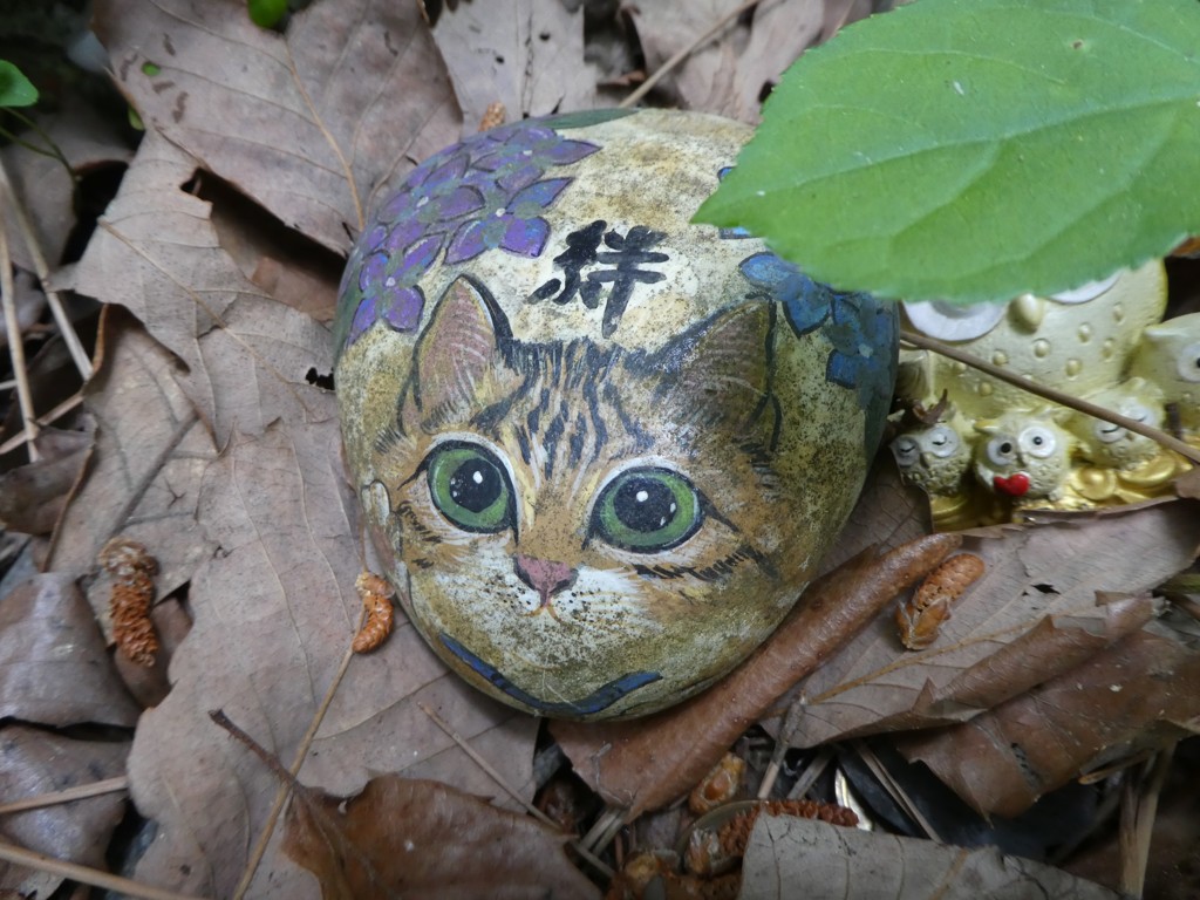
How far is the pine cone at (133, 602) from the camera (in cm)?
18.4
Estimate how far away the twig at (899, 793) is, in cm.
17.4
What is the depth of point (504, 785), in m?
0.167
